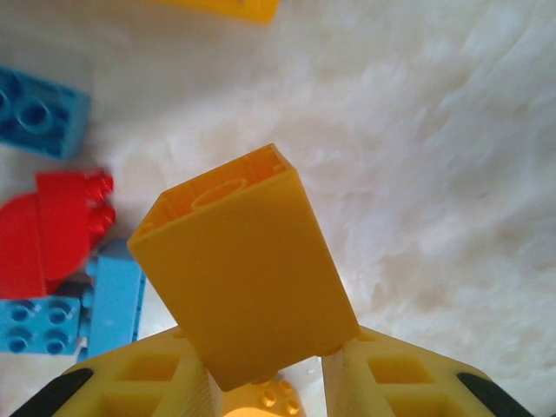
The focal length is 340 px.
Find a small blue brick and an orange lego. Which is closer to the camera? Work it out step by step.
Small blue brick: at (43, 113), depth ≈ 14.5 cm
Orange lego: at (230, 248), depth ≈ 6.0 cm
Comparison: 6.0 < 14.5
Answer: orange lego
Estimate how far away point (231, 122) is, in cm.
18.2
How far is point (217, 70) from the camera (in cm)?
17.5
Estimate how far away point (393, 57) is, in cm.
19.3
